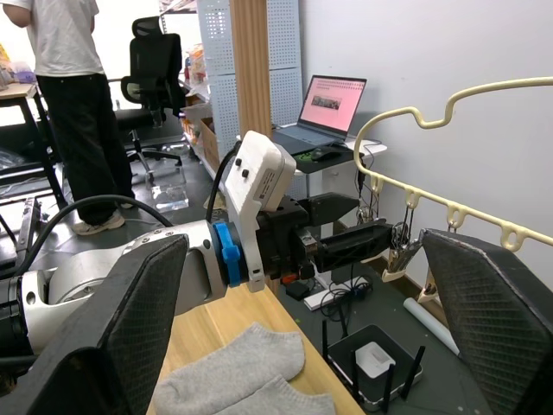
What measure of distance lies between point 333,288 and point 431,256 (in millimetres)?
1326

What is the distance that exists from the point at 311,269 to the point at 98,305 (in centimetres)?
19.1

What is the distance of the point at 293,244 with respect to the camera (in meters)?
0.248

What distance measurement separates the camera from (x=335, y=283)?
1.415 m

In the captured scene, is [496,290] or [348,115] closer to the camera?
[496,290]

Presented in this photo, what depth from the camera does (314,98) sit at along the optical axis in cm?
153.3

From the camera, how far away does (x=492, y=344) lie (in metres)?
0.073

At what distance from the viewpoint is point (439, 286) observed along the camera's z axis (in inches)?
3.76

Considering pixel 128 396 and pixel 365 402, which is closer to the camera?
pixel 128 396

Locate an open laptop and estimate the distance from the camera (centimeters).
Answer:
(327,107), 144.9 centimeters

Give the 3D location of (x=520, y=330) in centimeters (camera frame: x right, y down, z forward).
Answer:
(4.8, 2.5, 6.5)

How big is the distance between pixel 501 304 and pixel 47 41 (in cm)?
182.7

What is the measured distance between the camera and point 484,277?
0.248ft

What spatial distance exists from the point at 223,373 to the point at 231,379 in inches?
0.52

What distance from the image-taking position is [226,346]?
43.5 centimetres

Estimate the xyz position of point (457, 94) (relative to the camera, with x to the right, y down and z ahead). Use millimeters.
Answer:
(108, -66, 199)

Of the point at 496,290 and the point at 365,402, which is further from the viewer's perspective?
the point at 365,402

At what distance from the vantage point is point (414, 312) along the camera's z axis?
4.217ft

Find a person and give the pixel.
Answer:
(65, 104)
